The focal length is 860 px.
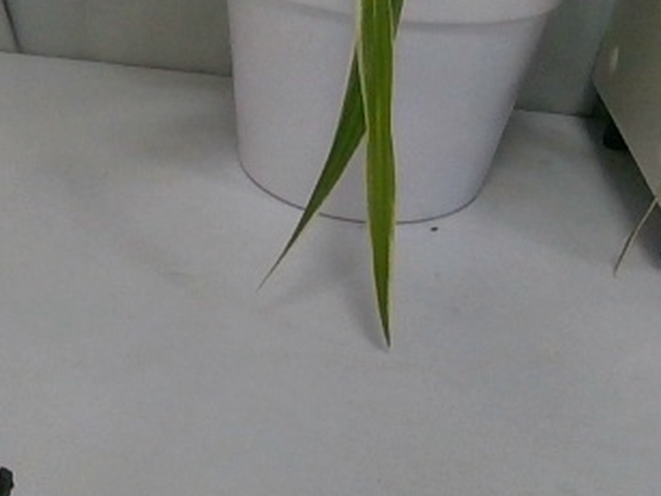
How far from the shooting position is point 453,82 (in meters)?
0.40

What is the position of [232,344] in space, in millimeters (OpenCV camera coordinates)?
(-40, 40, 348)

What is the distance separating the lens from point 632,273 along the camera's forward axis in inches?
17.16

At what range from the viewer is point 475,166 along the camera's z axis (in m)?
0.45

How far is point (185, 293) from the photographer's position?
1.233 ft

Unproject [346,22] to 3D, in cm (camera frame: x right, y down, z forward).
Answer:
(0.6, -9.6, 37.3)

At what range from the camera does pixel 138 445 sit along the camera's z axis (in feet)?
0.96

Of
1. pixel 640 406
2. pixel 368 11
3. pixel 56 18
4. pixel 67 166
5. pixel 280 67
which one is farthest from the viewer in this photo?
pixel 56 18

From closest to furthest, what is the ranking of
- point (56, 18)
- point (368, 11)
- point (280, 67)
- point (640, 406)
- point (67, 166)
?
point (368, 11) < point (640, 406) < point (280, 67) < point (67, 166) < point (56, 18)

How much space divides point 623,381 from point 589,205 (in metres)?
0.16

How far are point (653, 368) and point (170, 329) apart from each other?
20.3 centimetres

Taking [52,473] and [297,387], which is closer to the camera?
[52,473]

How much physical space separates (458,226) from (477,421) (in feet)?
0.50

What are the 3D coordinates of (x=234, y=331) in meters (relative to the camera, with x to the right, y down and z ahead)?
(-0.040, 0.035, 0.355)

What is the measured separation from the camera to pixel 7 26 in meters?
0.60

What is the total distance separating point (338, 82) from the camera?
394 mm

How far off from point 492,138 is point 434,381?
0.16 metres

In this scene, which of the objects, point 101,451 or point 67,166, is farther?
point 67,166

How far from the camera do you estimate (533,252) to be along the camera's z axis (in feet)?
1.45

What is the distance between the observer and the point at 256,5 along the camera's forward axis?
15.71 inches

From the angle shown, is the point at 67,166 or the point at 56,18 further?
the point at 56,18

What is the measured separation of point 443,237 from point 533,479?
0.546 feet
